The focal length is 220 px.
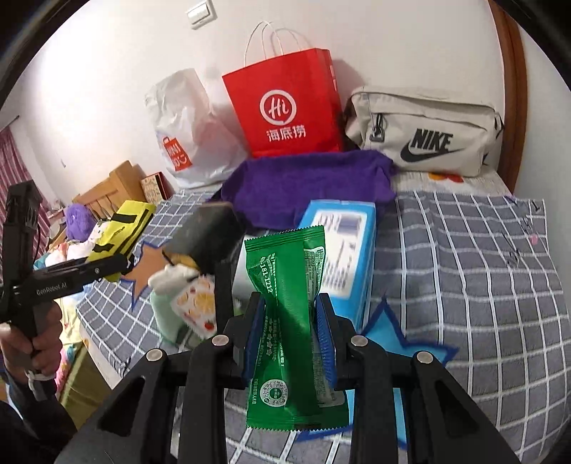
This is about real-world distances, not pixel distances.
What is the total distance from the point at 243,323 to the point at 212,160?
51.3cm

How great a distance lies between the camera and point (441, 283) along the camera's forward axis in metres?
0.206

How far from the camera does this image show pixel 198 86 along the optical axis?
15.58 inches

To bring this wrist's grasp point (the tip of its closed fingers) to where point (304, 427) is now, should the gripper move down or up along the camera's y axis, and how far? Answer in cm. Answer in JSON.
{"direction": "down", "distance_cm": 4.9}

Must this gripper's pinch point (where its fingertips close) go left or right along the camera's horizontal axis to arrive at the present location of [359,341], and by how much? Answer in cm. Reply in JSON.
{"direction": "right", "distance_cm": 2.5}

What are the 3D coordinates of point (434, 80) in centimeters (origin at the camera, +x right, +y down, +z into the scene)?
(35.1, -39.4, 33.2)

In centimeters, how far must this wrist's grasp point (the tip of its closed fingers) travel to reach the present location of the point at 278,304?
1.4

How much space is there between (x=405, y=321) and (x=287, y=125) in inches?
17.40

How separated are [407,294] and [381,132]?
0.327 meters

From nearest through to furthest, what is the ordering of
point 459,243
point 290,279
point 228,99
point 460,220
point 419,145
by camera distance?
point 290,279 < point 459,243 < point 460,220 < point 419,145 < point 228,99

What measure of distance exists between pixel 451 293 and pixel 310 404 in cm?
20.5

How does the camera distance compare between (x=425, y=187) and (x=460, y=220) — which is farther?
(x=425, y=187)

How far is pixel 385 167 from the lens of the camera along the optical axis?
365mm

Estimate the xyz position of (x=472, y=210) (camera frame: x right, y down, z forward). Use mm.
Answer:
(316, -56, 281)

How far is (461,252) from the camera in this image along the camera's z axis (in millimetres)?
232

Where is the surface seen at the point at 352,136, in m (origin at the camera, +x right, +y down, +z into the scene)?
(0.138, -0.236, 0.432)

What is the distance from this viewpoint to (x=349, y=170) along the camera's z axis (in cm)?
43.1

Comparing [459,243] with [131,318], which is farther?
[131,318]

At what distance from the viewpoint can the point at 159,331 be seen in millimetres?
261

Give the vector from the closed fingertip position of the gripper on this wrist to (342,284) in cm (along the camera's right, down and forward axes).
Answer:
(4.7, 0.1, 6.6)

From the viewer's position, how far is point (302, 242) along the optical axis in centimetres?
13.8

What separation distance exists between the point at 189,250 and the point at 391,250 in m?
0.276

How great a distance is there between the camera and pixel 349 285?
0.193 metres

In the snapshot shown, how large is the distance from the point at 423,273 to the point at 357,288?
0.350 ft

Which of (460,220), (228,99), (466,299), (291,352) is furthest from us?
(228,99)

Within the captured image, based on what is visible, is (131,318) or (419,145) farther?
(419,145)

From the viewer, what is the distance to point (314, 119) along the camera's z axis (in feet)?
1.363
